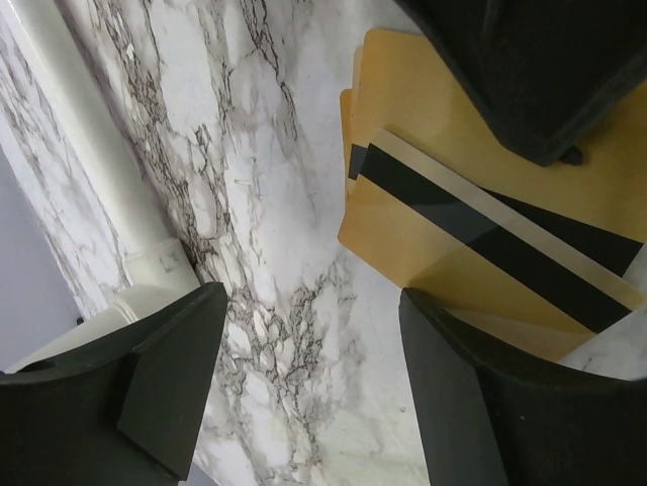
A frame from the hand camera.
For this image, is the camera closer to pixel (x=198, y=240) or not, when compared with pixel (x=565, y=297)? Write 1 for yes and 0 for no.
0
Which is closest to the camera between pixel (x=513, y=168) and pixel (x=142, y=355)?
pixel (x=142, y=355)
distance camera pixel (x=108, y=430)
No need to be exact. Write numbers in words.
seventy-one millimetres
